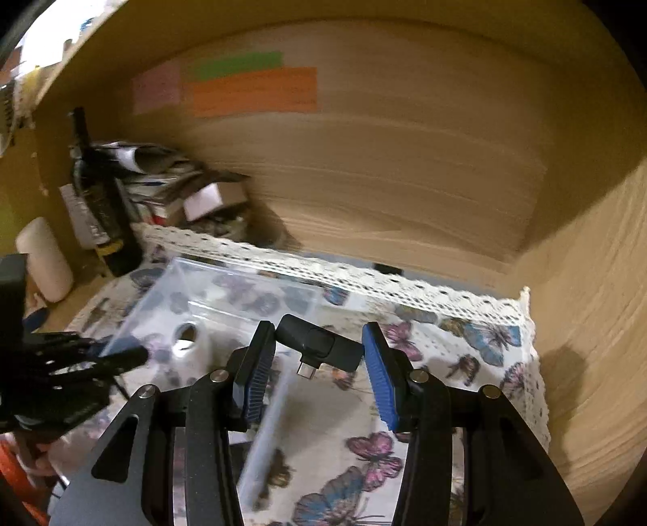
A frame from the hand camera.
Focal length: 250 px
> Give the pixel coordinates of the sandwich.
Sandwich not visible
